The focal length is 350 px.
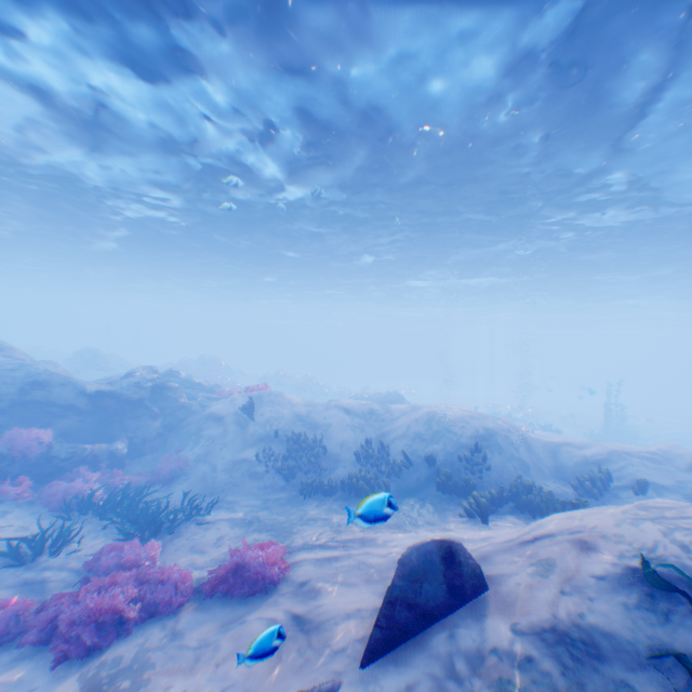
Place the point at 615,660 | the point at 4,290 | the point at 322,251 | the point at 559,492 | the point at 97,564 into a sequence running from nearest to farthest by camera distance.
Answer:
the point at 615,660 < the point at 97,564 < the point at 559,492 < the point at 322,251 < the point at 4,290

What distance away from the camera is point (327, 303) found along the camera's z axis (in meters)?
52.0

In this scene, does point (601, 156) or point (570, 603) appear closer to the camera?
point (570, 603)

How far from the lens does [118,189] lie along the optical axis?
17.0 meters

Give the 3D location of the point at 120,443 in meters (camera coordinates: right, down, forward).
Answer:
(-8.64, 3.75, 13.27)

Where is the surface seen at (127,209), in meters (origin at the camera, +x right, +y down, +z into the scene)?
(-12.27, -7.67, 19.39)

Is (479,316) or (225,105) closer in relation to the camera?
(225,105)

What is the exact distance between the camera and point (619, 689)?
126 inches

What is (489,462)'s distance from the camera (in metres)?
11.3

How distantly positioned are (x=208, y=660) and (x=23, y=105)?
636 inches

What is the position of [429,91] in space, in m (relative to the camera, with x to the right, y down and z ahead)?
(2.36, -7.18, 9.76)

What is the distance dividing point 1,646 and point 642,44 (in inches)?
701

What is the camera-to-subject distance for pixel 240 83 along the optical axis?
32.2ft

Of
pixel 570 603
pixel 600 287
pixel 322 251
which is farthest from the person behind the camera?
pixel 600 287

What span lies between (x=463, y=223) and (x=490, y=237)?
3024 millimetres

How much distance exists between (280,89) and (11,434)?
13758mm

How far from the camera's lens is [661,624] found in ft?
11.8

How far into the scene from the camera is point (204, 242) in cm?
2489

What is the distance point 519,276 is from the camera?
30109 mm

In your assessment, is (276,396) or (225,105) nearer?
(225,105)

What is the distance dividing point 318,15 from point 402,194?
350 inches

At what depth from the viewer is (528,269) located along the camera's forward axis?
2789 centimetres

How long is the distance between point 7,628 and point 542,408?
45.2 metres
